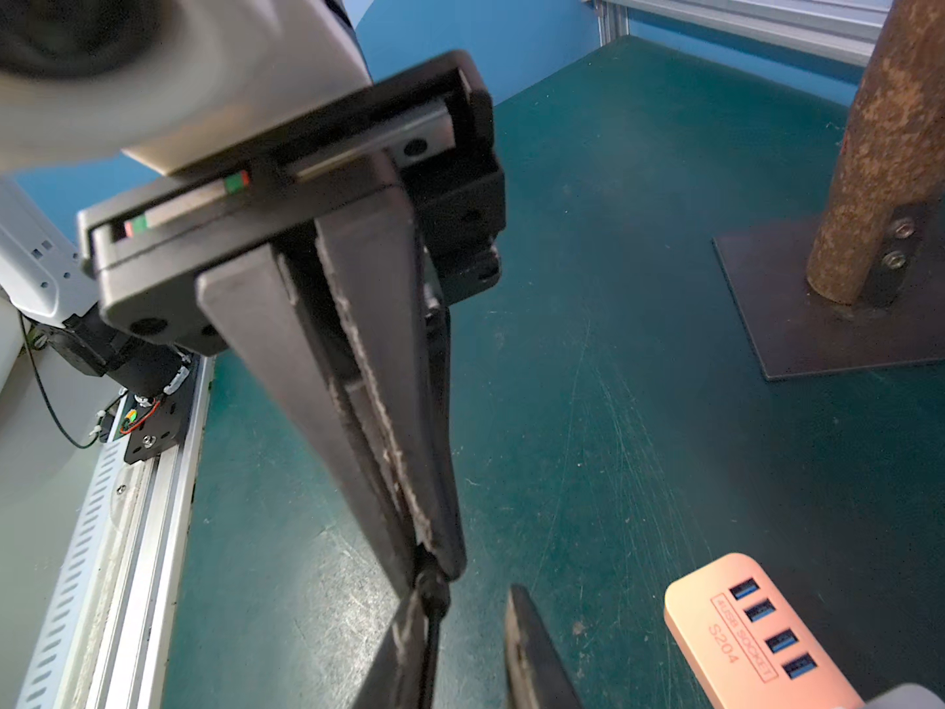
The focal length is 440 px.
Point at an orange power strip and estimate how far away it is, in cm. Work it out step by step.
Location: (776, 687)
Edges: (708, 697), (804, 625)
Span in the image = sqrt((804 - 708)**2 + (697 - 625)**2) = 120 px
Real span ~ 5.3 cm
Depth = focal length * real span / span in the image = 440 * 5.3 / 120 = 19.4 cm
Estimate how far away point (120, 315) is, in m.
0.098
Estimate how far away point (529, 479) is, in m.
0.317
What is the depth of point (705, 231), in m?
0.400
